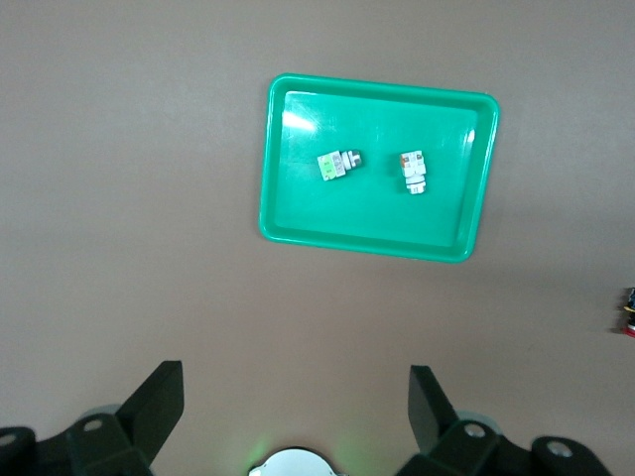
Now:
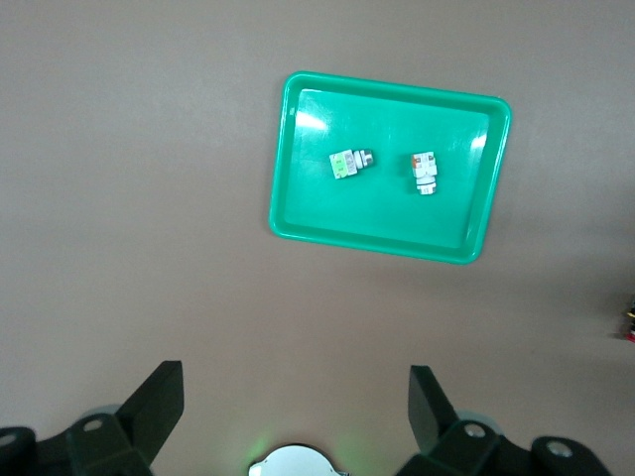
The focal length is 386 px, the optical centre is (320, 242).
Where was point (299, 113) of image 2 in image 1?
[285, 116]
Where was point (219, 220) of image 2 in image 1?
[209, 226]
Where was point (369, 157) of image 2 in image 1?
[357, 157]
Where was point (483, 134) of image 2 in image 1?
[472, 131]
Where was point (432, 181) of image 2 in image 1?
[421, 180]
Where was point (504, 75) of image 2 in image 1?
[491, 71]
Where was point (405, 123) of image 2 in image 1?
[392, 122]
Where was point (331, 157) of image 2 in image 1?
[319, 159]
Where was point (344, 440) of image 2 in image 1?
[343, 443]
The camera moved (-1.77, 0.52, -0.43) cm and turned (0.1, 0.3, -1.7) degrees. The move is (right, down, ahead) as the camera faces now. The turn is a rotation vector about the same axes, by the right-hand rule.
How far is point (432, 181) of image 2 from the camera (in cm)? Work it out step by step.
Same point in image 1: (421, 180)
Lens distortion: small
With the camera's turn undone = (421, 180) rotated by (-0.1, -0.3, 1.7) degrees = (421, 184)
Disparity in x = 421 - 432 = -11 px
Pixels from centre = 421 - 320 = 101 px
Depth = (focal length · move right - pixels from centre · move ahead) / disparity = (386 · (-1.77) - 101 · (-0.43)) / (-11) = (-683.22 - (-43.43)) / (-11) = -639.79 / (-11) = 58.2 cm
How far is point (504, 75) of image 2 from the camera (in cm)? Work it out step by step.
Same point in image 1: (491, 71)
Lens distortion: small
With the camera's turn undone = (491, 71) rotated by (-0.1, -0.3, 1.7) degrees = (493, 77)
Disparity in x = 493 - 504 = -11 px
Pixels from centre = 493 - 320 = 173 px
Depth = (focal length · move right - pixels from centre · move ahead) / disparity = (386 · (-1.77) - 173 · (-0.43)) / (-11) = (-683.22 - (-74.39)) / (-11) = -608.83 / (-11) = 55.3 cm
